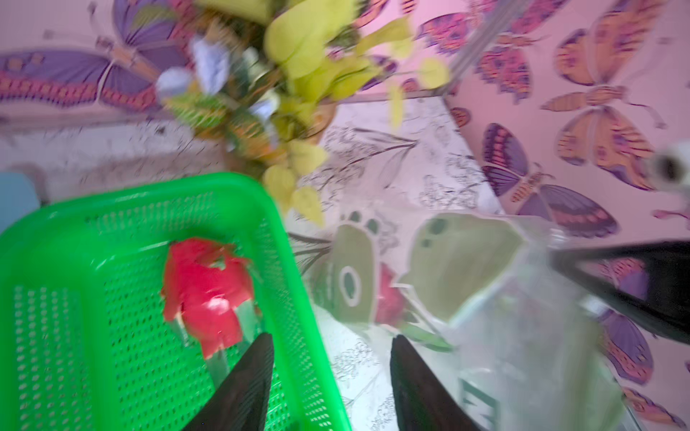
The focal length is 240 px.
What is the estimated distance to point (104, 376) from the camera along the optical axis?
0.276m

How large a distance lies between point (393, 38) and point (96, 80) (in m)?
0.414

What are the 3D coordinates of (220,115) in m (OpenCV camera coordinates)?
(-0.096, -0.075, 0.204)

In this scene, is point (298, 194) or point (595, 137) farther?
point (595, 137)

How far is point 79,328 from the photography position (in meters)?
0.276

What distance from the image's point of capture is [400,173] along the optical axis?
546mm

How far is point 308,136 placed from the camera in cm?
31.0

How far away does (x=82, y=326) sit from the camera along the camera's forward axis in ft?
0.918

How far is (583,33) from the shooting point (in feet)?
1.515

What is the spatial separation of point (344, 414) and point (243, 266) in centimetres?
19.0

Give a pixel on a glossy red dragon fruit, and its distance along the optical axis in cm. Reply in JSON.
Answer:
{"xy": [208, 295], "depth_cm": 25.5}

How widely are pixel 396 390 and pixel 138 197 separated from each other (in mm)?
309

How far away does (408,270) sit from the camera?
0.241m

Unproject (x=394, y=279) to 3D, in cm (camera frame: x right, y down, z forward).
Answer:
(6.1, 6.5, 24.6)

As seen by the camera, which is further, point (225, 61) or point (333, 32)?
point (333, 32)

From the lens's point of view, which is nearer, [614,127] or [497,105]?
[614,127]

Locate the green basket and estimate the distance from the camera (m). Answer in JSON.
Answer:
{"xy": [224, 182], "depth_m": 0.304}

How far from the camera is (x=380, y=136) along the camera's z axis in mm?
567

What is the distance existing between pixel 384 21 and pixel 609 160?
1.649 ft
